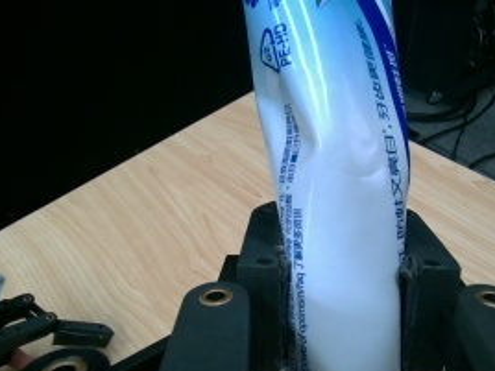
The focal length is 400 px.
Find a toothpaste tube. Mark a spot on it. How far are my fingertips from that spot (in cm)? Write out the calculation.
Where the fingertips would meet: pixel (330, 244), depth: about 11.2 cm
Toothpaste tube: pixel (322, 41), depth: about 7.9 cm
Ahead = object depth - fingertip depth = 7.9 - 11.2 = -3.3 cm
Right of the fingertips: about -0.4 cm
Down from the fingertips: about -4.2 cm
Straight-line distance = sqrt(ahead^2 + right^2 + down^2) = sqrt((-3.3)^2 + (-0.4)^2 + (-4.2)^2) = 5.4 cm
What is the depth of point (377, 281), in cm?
8.0
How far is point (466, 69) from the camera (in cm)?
143.4
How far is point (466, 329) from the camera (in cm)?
6.9
